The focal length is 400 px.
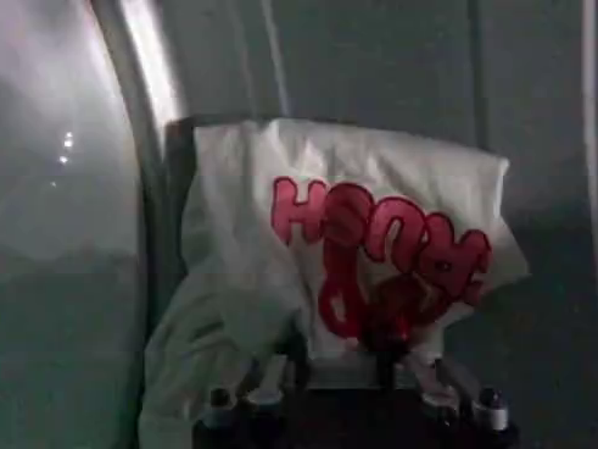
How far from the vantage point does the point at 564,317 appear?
0.532ft

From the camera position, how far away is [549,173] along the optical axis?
0.15m

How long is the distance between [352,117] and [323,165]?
0.075 ft

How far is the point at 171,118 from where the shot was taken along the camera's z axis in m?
0.16

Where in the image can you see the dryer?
[38,245]

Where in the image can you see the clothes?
(342, 231)

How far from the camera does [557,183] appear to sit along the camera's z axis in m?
0.15

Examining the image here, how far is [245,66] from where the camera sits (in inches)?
6.12

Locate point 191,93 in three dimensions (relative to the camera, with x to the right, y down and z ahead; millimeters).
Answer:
(-41, -51, 158)

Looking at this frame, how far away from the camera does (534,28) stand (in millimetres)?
138

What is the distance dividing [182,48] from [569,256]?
173 mm

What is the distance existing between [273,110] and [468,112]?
0.08 meters

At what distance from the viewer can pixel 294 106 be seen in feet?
0.52

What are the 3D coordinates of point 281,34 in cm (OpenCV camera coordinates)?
(-0.6, -7.1, 15.1)

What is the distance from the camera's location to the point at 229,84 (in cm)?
15.8

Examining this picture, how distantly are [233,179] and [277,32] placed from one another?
2.25 inches
